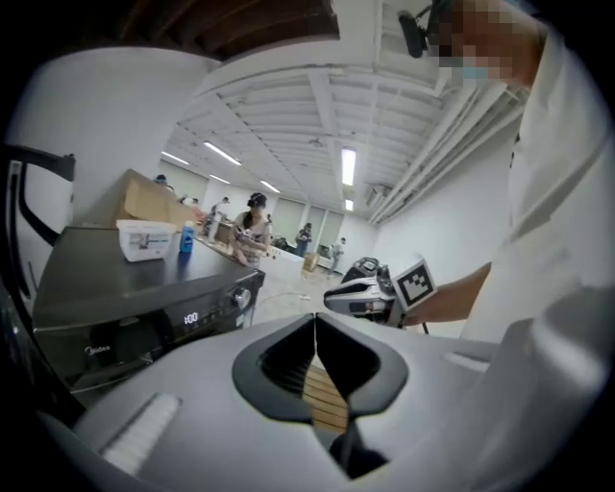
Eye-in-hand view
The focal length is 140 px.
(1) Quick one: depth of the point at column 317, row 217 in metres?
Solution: 5.02
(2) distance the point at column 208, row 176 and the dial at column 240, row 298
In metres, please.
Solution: 5.62
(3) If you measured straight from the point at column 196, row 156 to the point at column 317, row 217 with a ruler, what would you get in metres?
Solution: 4.77
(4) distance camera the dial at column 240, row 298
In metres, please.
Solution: 0.39
